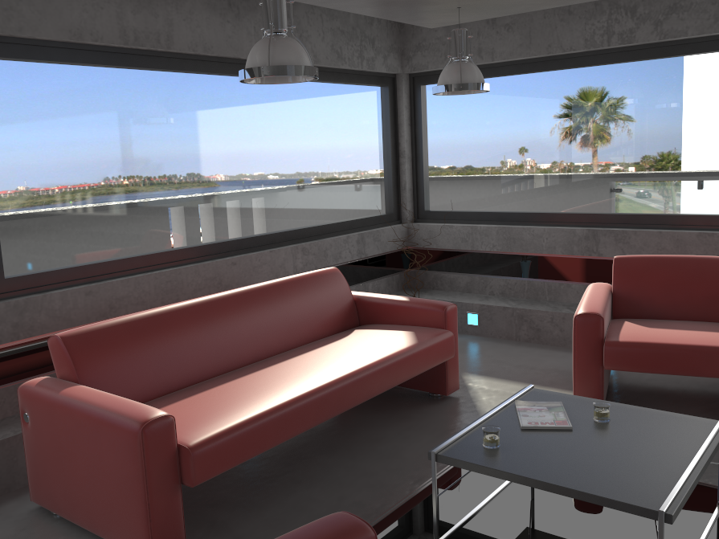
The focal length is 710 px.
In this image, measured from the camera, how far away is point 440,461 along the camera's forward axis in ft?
10.0

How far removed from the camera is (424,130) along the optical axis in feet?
23.6

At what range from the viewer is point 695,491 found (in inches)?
139

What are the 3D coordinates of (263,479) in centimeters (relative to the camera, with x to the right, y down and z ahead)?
(-52, 113, 384)

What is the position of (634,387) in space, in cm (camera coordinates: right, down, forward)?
(191, 82, 501)

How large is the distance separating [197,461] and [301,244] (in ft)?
10.3

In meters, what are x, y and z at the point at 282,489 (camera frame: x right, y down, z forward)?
(-0.40, 1.14, 3.71)

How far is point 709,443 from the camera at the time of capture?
3040mm

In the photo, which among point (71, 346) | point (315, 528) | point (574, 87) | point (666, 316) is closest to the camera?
point (315, 528)

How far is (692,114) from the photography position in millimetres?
5694

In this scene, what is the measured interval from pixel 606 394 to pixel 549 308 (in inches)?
54.9

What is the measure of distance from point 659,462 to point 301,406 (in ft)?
5.38

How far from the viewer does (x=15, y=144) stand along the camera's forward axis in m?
4.17

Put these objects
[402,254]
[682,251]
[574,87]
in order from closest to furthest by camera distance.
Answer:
[682,251], [574,87], [402,254]

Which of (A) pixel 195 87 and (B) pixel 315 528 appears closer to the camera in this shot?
(B) pixel 315 528

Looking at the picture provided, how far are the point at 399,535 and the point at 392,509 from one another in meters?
0.23

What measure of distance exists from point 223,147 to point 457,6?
2011 millimetres

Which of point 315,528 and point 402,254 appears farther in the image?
point 402,254

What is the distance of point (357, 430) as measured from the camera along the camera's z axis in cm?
444

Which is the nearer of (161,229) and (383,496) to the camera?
(383,496)

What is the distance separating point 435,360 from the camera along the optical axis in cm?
456

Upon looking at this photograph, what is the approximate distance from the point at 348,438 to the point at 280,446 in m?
0.41

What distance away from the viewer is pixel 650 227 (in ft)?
19.5
